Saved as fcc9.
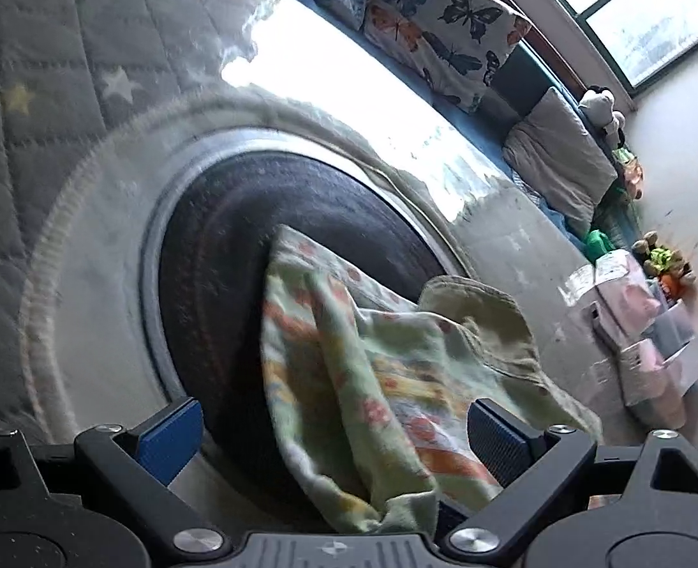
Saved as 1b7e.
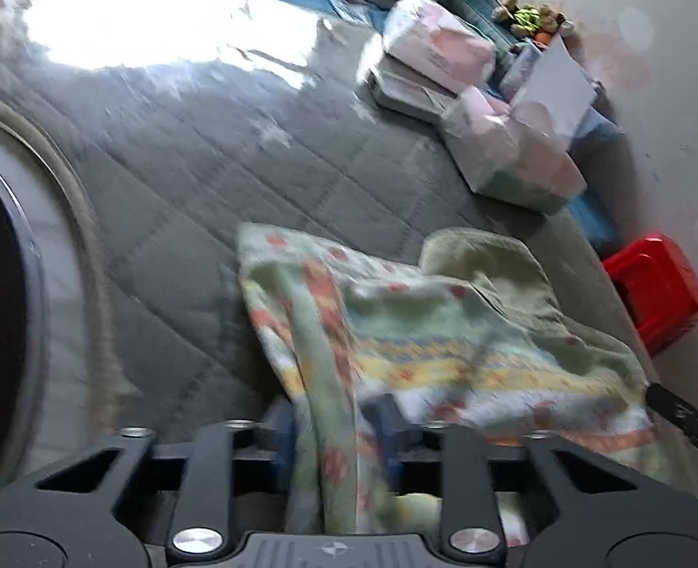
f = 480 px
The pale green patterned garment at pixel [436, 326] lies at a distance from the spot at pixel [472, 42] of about 382 mm.
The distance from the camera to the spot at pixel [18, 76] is 201 mm.
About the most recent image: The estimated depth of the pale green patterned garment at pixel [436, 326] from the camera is 218 mm.
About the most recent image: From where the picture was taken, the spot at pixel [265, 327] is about 184 mm away.
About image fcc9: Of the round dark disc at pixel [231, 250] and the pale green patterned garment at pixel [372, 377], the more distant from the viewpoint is the round dark disc.
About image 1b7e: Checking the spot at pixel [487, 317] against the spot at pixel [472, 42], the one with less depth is the spot at pixel [487, 317].
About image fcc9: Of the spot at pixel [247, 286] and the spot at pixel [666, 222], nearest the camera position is the spot at pixel [247, 286].
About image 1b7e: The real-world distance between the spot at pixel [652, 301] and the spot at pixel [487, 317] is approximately 1242 mm.
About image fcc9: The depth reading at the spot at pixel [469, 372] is 274 mm.
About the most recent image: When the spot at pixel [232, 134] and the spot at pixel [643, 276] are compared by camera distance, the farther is the spot at pixel [643, 276].
